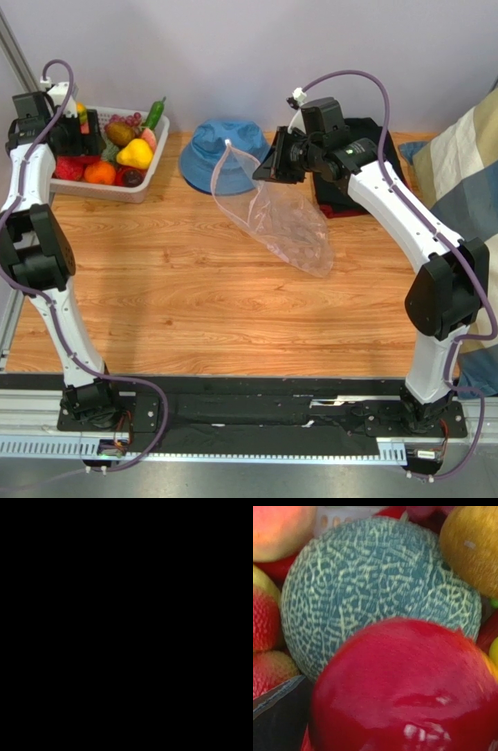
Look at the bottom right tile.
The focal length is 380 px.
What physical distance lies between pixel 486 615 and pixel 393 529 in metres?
0.07

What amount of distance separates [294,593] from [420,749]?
11.9 cm

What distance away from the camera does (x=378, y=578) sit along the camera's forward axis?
183mm

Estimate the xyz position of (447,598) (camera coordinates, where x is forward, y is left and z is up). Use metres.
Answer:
(0.188, -0.037, 0.015)

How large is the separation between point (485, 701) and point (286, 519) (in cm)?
17.9

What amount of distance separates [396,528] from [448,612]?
0.174ft

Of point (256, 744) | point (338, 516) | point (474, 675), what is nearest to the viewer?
point (256, 744)

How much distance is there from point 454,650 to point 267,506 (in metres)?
0.16

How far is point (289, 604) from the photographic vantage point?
204 millimetres

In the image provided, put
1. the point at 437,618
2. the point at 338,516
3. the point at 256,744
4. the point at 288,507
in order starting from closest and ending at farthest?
the point at 256,744, the point at 437,618, the point at 288,507, the point at 338,516

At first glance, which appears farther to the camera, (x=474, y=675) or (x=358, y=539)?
(x=358, y=539)

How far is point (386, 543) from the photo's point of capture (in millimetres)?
192

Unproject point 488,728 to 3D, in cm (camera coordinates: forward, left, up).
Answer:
(11.8, -3.7, -3.3)

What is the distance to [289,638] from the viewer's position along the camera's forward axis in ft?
0.69

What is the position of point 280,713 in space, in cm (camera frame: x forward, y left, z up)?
(12.0, 2.9, -2.6)

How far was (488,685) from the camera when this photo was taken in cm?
12.4

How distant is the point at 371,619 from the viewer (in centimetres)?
18.1

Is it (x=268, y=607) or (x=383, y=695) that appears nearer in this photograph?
(x=383, y=695)

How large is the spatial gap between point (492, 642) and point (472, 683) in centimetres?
9.8

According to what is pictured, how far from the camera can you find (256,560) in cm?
26.3

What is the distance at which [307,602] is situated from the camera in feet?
0.64

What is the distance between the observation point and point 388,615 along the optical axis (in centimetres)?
18.1

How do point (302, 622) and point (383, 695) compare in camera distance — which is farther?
point (302, 622)
